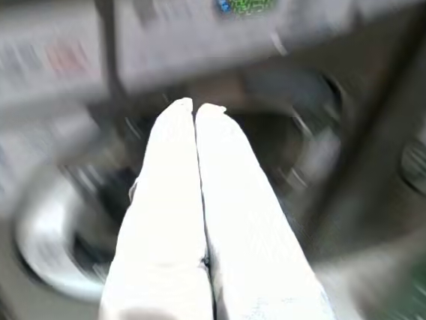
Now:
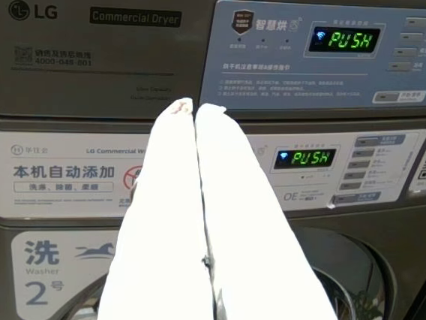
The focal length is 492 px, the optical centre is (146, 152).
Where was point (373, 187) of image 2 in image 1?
[319, 12]
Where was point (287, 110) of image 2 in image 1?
out of view
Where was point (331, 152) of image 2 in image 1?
out of view
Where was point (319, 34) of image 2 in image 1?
out of view
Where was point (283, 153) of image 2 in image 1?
out of view
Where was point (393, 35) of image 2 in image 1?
out of view
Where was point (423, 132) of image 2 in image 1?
out of view
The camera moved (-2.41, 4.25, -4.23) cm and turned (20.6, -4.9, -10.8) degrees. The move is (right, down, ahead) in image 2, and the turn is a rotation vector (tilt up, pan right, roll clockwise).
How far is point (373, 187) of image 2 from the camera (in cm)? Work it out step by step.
In image 1: (319, 12)
Lens distortion: small
Without the rotation = (319, 12) rotated by (-20.6, 4.9, 10.8) degrees = (370, 229)
Parallax in y = 229 - 187 = 42 px
Pixels from centre = 229 - 152 = 77 px
Depth = (focal length · move down - pixels from centre · move ahead) / parallax = (492 · 4.25 - 77 · (-4.23)) / 42 = (2091 - (-325.71)) / 42 = 2416.71 / 42 = 57.5 cm
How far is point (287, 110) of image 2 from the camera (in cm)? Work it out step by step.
In image 1: out of view, so can't triangulate
Depth by eye ≈ 48.7 cm
